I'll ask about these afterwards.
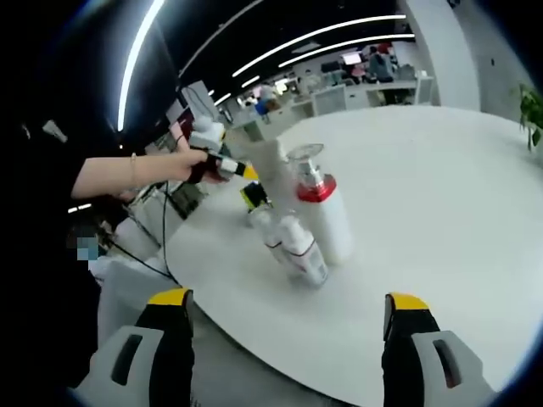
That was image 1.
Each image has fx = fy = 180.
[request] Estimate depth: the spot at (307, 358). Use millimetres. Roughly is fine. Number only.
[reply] 152
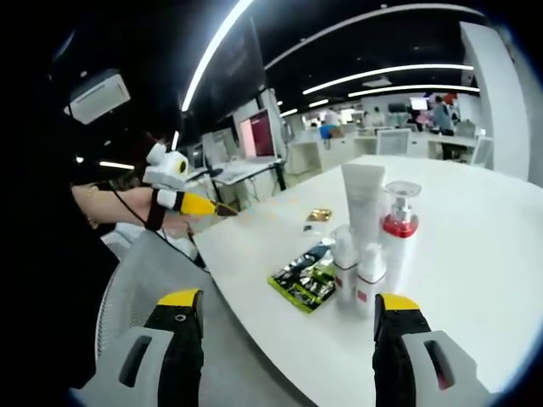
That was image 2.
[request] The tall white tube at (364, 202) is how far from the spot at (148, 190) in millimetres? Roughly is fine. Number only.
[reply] 318
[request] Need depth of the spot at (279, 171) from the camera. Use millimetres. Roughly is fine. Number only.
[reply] 944
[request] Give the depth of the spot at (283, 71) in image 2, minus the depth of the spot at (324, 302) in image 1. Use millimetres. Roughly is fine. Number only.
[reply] 3105
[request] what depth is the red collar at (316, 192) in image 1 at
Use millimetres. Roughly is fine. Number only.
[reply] 171
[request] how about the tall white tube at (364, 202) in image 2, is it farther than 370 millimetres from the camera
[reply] No.
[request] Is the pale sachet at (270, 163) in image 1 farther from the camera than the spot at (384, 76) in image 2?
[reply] No.
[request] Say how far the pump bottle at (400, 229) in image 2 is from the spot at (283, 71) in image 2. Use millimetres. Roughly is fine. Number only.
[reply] 4577
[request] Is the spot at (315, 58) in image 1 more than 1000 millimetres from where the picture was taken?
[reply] Yes.
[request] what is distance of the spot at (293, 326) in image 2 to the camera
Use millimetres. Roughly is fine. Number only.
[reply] 212
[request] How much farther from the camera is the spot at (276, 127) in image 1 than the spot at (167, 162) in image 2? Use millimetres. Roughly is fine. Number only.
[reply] 2397
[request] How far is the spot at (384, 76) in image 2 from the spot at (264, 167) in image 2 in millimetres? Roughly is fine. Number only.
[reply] 5165
